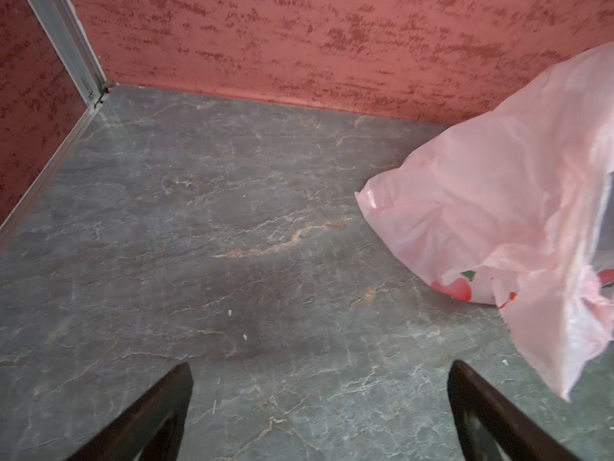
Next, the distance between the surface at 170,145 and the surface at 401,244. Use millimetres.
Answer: 356 millimetres
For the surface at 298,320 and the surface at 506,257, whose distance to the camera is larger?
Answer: the surface at 298,320
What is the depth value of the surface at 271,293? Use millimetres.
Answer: 292 millimetres
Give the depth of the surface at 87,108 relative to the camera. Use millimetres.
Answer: 480 millimetres
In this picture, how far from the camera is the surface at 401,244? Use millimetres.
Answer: 315 millimetres
